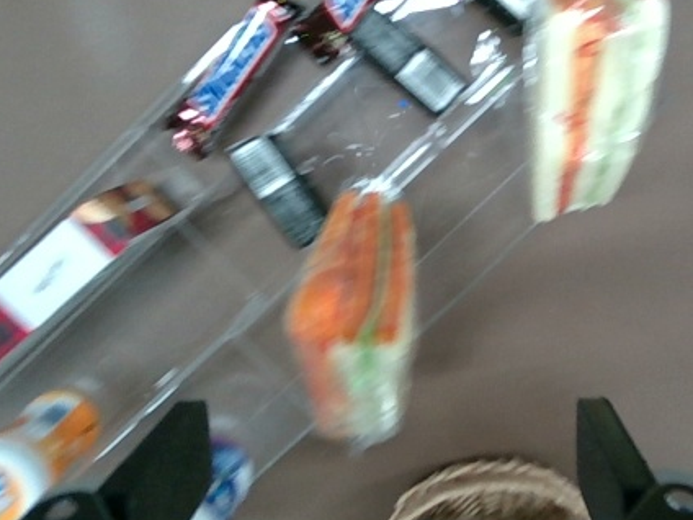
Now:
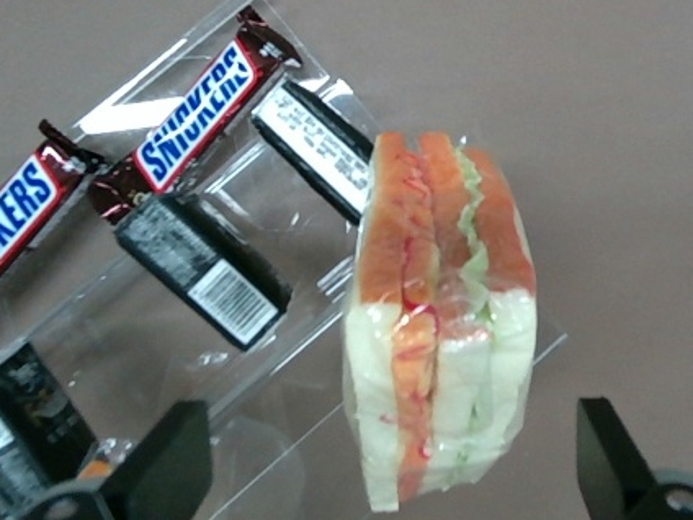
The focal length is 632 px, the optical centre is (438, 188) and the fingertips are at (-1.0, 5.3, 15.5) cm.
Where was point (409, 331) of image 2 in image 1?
[587, 28]
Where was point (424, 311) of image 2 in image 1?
[597, 13]
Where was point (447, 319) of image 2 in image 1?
[612, 16]
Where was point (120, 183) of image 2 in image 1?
[317, 25]
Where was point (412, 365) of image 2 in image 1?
[586, 61]
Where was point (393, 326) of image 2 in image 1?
[576, 25]
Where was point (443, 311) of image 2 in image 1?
[609, 11]
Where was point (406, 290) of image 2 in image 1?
[584, 2]
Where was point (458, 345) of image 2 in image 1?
[617, 37]
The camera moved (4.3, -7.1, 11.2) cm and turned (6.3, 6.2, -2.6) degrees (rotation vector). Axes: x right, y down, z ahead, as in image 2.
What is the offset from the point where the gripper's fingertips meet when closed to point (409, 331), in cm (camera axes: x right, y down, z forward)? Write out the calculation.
In image 1: (587, 28)
Lens distortion: small
Corrected for the turn = (587, 28) rotated by (-6.3, -6.2, 2.6) degrees = (519, 108)
Shift in y = 108 − 331 = -223 px
Pixels from centre = 108 − 188 = -80 px
Depth = (focal length × move down − pixels from centre × move ahead) ÷ shift = (632 × (-7.1) − (-80) × 11.2) ÷ (-223) = (-4487.2 − (-896)) ÷ (-223) = -3591.2 ÷ (-223) = 16.1 cm
Right of the camera = (x − centre x) × depth ÷ focal length = (409 − 438) × 16.1 ÷ 632 = -0.7 cm
Down from the camera = (y − centre y) × depth ÷ focal length = (331 − 188) × 16.1 ÷ 632 = 3.6 cm
Offset = (right, down, depth) − fingertips = (-0.7, 3.6, 16.1) − (-1.0, 5.3, 15.5) = (0.3, -1.7, 0.6) cm
Is that point where the fingertips would close? maybe
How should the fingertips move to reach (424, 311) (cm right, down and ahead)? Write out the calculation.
In image 1: (597, 13)
Lens distortion: small
Corrected for the turn = (597, 13) rotated by (-6.3, -6.2, 2.6) degrees = (529, 94)
Shift in y = 94 − 311 = -217 px
Pixels from centre = 94 − 188 = -94 px
Depth = (focal length × move down − pixels from centre × move ahead) ÷ shift = (632 × (-7.1) − (-94) × 11.2) ÷ (-217) = (-4487.2 − (-1052.8)) ÷ (-217) = -3434.4 ÷ (-217) = 15.8 cm
Right of the camera = (x − centre x) × depth ÷ focal length = (424 − 438) × 15.8 ÷ 632 = -0.4 cm
Down from the camera = (y − centre y) × depth ÷ focal length = (311 − 188) × 15.8 ÷ 632 = 3.1 cm
Offset = (right, down, depth) − fingertips = (-0.4, 3.1, 15.8) − (-1.0, 5.3, 15.5) = (0.6, -2.2, 0.3) cm
Is that point where the fingertips would close? no
